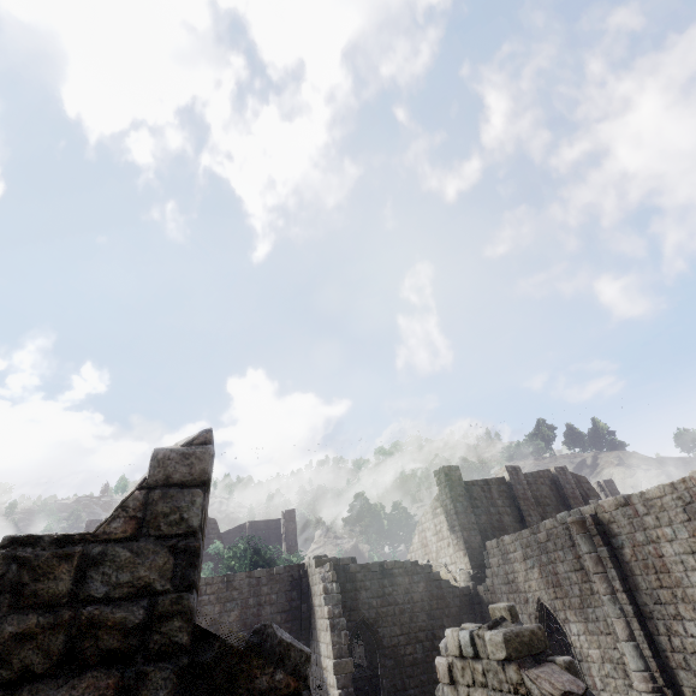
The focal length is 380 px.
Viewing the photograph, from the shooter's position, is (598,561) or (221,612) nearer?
(598,561)

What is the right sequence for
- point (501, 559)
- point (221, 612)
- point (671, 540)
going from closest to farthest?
point (671, 540)
point (221, 612)
point (501, 559)

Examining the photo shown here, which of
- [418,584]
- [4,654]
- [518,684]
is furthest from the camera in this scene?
[418,584]

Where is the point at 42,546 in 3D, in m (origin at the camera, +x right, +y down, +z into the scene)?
(-2.10, 1.38, 2.65)

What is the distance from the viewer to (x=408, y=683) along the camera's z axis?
19.1m

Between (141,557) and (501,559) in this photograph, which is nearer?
(141,557)

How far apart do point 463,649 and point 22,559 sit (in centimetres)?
727

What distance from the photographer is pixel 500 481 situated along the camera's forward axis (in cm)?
2706

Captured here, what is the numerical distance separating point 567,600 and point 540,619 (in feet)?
7.62

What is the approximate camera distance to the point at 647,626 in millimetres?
13249

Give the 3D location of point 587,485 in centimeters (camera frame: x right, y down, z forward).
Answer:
(1788, 1048, 2916)

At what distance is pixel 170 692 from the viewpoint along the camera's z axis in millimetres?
2436

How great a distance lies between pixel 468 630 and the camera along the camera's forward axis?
6.97 meters

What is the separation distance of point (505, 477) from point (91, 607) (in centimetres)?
2887

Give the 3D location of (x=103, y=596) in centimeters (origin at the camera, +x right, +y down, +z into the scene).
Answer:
(-164, 169, 260)

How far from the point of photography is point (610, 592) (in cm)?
1404

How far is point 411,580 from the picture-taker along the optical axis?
21.7m

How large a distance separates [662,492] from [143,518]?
632 inches

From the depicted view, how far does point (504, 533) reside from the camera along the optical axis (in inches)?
982

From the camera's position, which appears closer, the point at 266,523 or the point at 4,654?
the point at 4,654

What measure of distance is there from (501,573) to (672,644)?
27.1ft

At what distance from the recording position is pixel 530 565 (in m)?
18.2

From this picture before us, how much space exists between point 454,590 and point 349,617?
20.7 ft
